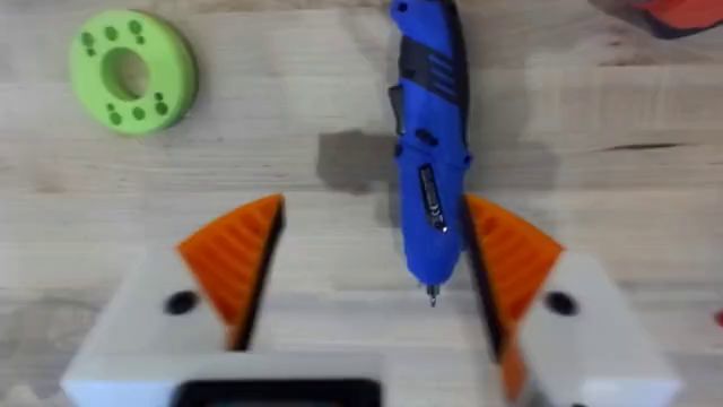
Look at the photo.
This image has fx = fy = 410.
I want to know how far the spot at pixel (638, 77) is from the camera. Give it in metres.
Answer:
It's 0.297 metres away.
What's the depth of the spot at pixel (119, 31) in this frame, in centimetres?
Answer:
29.4 centimetres or so.
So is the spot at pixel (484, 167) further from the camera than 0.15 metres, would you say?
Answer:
yes
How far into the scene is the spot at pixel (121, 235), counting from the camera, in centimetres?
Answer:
Somewhere near 36.4 centimetres.
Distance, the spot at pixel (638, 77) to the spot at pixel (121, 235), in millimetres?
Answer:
About 434 millimetres.
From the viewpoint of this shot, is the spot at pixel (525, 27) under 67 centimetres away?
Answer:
yes
